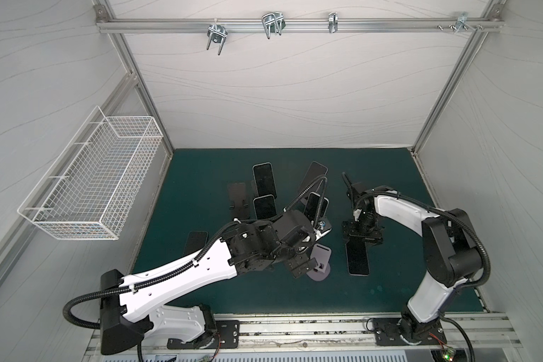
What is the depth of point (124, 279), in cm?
42.1
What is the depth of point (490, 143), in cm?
84.0
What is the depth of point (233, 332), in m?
0.751
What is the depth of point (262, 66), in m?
0.946
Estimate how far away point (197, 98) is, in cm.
104.7
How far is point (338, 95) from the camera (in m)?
1.050
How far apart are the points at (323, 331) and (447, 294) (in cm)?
38.6
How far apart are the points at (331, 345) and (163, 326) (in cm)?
47.9
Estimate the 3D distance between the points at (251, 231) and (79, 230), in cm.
39.0
